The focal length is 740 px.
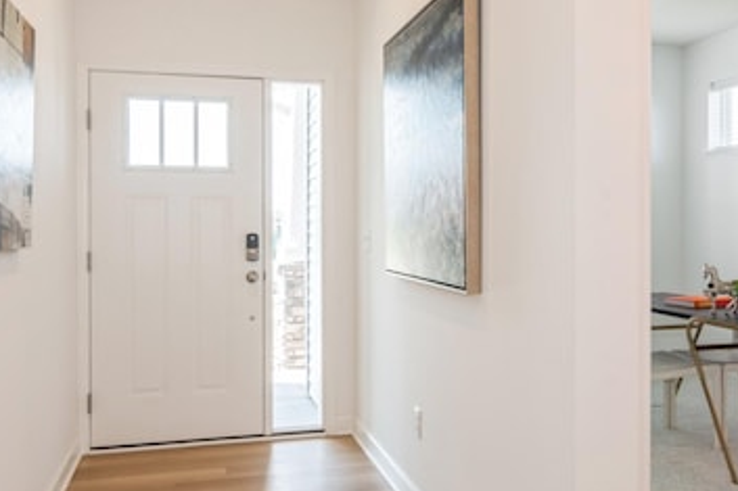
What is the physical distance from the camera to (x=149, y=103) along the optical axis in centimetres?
399

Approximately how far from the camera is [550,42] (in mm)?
1834

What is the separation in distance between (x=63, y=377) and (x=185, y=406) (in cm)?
73

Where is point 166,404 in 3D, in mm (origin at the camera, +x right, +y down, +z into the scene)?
(-1085, 855, 4035)

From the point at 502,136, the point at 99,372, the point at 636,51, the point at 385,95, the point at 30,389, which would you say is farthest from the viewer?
the point at 99,372

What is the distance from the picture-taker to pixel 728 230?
5.48 m

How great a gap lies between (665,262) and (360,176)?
3205mm

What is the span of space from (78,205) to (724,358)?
11.0 ft

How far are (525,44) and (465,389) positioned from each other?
114 cm

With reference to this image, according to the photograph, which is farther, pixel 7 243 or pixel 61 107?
pixel 61 107

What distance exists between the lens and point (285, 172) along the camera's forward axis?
5.68 meters

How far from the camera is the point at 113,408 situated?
398cm

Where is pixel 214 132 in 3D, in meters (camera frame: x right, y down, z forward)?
(-0.84, -0.62, 4.07)

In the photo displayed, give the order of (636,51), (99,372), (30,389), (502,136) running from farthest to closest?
(99,372) > (30,389) > (502,136) > (636,51)

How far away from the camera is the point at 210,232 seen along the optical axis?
13.3 ft

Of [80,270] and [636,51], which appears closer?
[636,51]

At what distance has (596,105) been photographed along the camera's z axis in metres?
1.72

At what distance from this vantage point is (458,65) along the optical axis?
2366 millimetres

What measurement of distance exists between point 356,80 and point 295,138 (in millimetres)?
1376

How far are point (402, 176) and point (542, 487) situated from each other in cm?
151

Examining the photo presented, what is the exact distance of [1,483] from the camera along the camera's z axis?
233cm

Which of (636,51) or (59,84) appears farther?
(59,84)

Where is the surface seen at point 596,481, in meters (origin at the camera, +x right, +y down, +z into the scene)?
(0.55, 0.56, 1.73)
